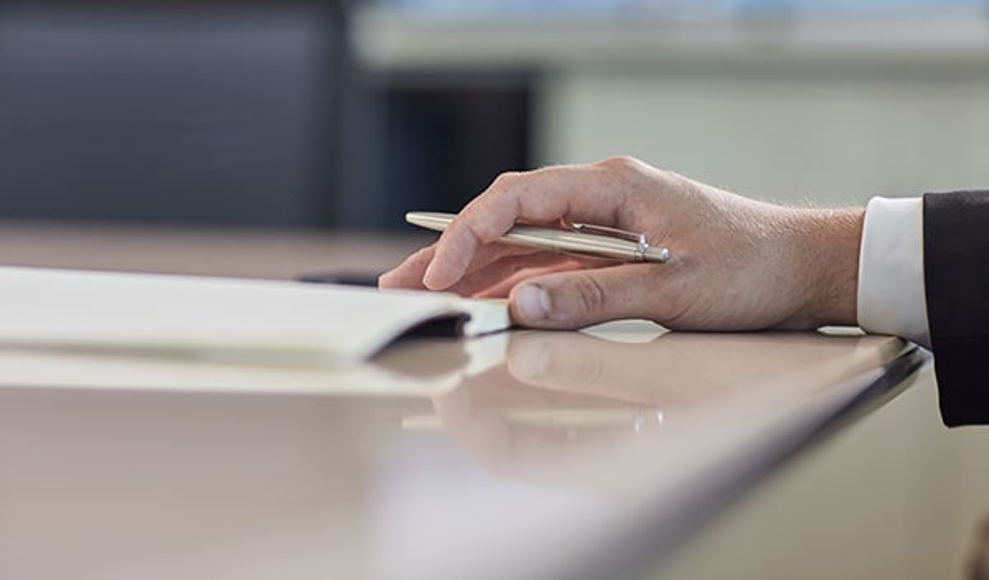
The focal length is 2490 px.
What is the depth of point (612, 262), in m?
1.063
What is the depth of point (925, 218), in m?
1.035
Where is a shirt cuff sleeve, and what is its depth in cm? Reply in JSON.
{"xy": [894, 271], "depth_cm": 105.4}
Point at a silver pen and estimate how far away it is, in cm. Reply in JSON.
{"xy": [564, 238], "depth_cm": 103.7}
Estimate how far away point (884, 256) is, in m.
1.065
